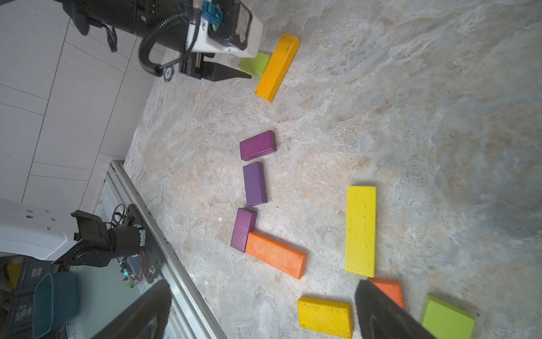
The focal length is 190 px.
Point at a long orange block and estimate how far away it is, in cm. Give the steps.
Pixel: (275, 253)
Opposite edges: (246, 242), (304, 267)
Size in the image = √((304 − 246)² + (267 − 242)²) = 63 px
Actual size ≈ 9.2 cm
Depth = focal length × actual size / size in the image = 190 × 9.2 / 63 = 27.7 cm
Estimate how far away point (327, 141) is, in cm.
25.7
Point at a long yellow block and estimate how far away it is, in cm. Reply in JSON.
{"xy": [360, 194], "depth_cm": 21.6}
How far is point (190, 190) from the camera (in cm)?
40.2
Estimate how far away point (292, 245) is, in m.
0.269
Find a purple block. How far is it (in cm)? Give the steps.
Pixel: (260, 145)
Opposite edges: (254, 136), (261, 156)
Size in the image = √((261 − 254)² + (156 − 136)²) = 21 px
Actual size ≈ 3.3 cm
Depth = focal length × actual size / size in the image = 190 × 3.3 / 21 = 29.9 cm
